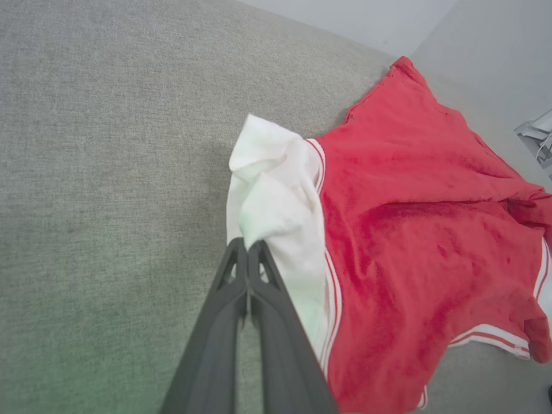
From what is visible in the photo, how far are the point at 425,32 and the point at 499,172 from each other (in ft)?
1.697

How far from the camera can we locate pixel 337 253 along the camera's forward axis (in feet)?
0.571

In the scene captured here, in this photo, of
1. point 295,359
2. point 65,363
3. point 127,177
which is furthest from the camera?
point 127,177

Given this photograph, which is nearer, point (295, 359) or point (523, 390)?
point (295, 359)

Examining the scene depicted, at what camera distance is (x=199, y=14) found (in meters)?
0.250

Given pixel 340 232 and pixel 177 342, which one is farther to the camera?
pixel 340 232

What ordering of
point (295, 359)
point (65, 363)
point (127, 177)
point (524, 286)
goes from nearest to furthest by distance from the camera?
point (295, 359) → point (65, 363) → point (127, 177) → point (524, 286)

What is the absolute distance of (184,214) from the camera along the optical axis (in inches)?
5.86

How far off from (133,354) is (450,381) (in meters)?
0.191

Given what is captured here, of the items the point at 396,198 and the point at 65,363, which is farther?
the point at 396,198

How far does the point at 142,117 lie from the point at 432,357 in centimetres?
22.4

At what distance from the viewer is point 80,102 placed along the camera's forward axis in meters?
0.153

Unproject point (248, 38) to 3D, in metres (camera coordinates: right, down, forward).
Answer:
(-0.025, -0.158, 0.257)

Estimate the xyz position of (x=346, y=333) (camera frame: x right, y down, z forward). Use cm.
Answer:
(3.8, 6.9, 15.8)

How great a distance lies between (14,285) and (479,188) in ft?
1.131

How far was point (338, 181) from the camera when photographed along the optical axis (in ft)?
0.652

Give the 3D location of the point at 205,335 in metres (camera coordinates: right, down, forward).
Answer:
(-0.015, 0.028, 0.060)

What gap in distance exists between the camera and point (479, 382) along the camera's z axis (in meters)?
0.196

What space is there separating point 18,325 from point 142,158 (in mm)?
94

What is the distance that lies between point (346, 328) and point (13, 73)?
241 mm

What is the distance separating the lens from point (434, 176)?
9.99 inches

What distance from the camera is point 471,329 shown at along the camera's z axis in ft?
0.681

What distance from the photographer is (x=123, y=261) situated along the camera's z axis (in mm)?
127
